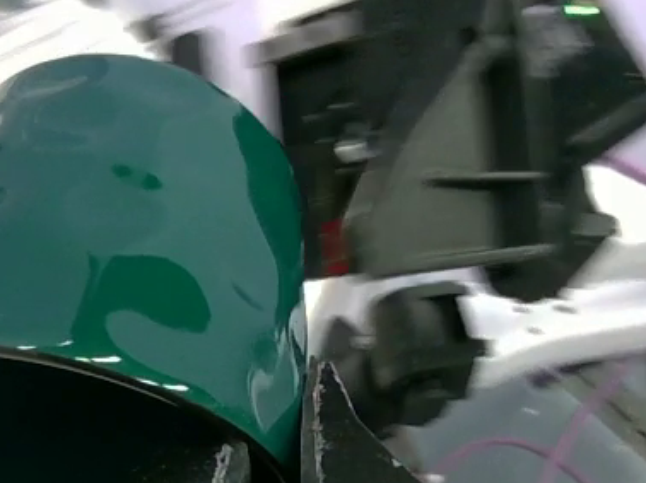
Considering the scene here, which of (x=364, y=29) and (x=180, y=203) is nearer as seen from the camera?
(x=180, y=203)

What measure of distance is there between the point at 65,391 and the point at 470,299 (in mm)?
363

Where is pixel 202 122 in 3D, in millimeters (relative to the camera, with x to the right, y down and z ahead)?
(-24, -24, 137)

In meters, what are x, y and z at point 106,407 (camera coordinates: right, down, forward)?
(-0.050, 0.038, 0.151)

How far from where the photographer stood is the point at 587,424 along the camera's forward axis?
0.847 metres

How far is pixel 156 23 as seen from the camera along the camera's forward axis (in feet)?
2.197

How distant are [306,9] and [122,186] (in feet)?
0.565

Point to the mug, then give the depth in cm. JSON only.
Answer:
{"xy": [105, 226], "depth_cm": 10.5}

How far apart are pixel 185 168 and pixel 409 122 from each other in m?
0.067

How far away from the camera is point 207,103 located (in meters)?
0.144

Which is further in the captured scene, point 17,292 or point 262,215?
point 262,215

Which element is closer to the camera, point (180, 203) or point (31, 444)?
point (180, 203)

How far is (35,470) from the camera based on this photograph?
0.138 meters

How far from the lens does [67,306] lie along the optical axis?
0.300ft

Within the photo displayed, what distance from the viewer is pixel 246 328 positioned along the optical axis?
0.113 metres

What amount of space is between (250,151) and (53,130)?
4.1 centimetres

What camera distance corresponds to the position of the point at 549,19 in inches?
10.78

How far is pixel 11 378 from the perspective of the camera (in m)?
0.149
